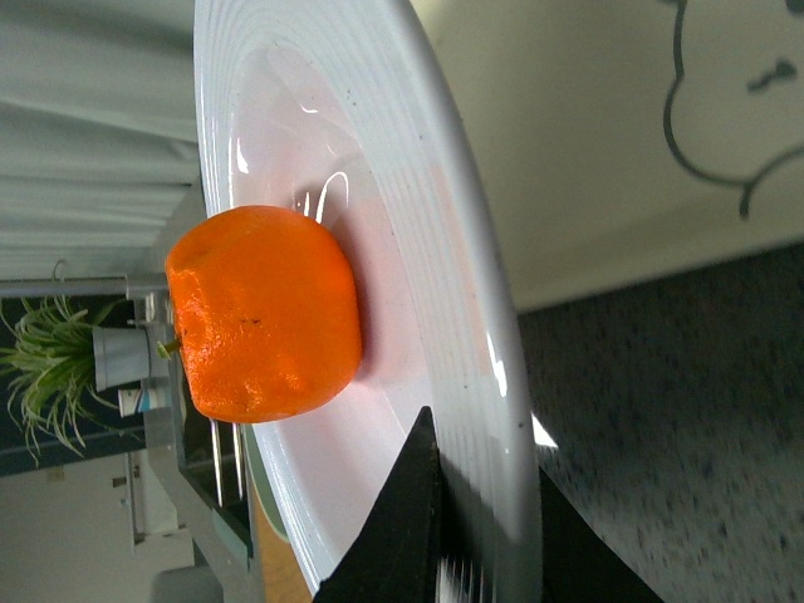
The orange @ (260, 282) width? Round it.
5 cm

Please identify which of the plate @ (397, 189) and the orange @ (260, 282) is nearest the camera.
The plate

